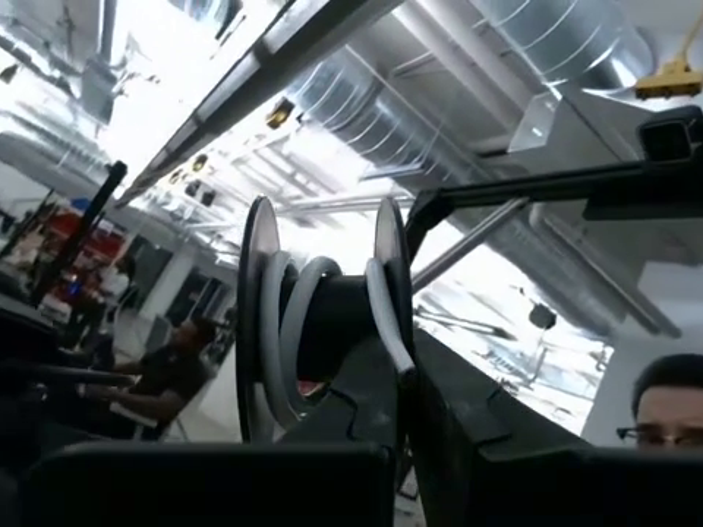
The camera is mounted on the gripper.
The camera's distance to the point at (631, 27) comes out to 148 centimetres.
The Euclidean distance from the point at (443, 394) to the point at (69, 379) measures 28 centimetres.
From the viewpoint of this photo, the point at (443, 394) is 7 centimetres away.
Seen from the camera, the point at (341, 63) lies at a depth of 244 centimetres.
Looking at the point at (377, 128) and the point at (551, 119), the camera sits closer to the point at (551, 119).
